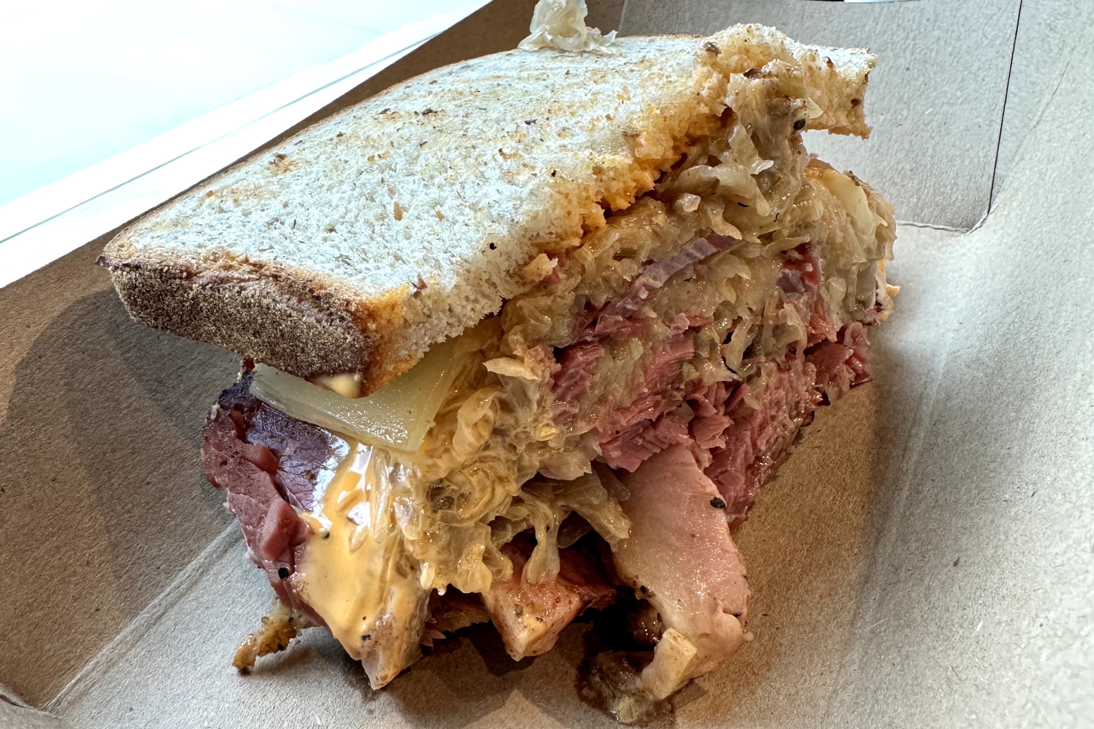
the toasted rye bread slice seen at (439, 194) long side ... 4.5 in.
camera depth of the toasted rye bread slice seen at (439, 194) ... 5.7 in.
